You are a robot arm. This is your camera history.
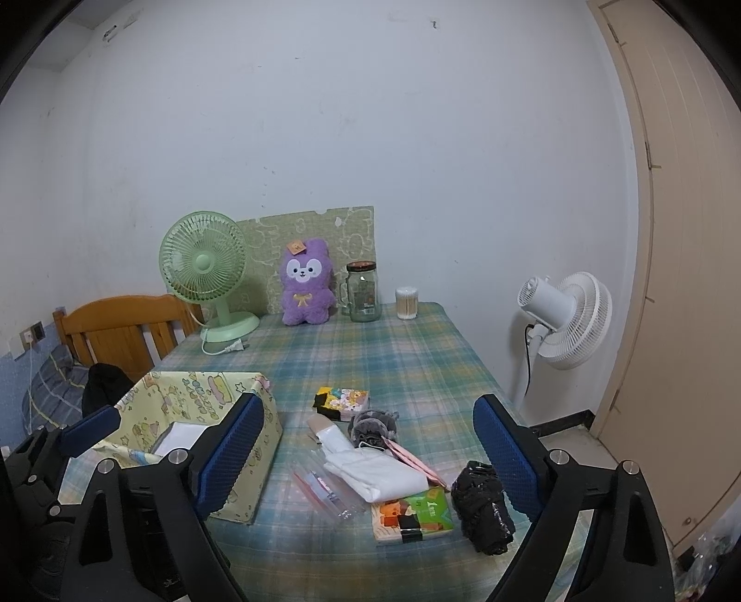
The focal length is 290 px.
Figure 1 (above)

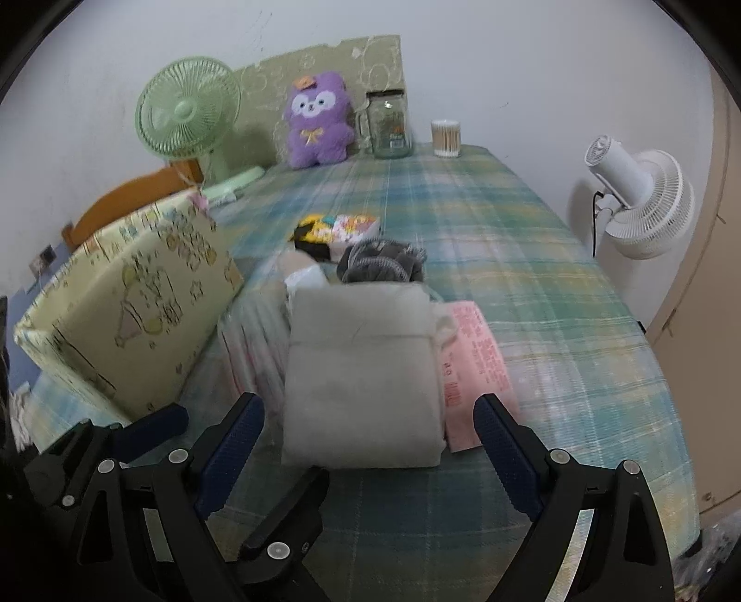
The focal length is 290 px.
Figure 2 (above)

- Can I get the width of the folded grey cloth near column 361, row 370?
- A gripper closing on the folded grey cloth near column 361, row 370 needs an opening of about 7.1 cm.
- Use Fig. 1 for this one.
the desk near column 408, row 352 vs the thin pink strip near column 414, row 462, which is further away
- From the camera's viewpoint, the farther of the desk near column 408, row 352 and the thin pink strip near column 414, row 462 is the desk.
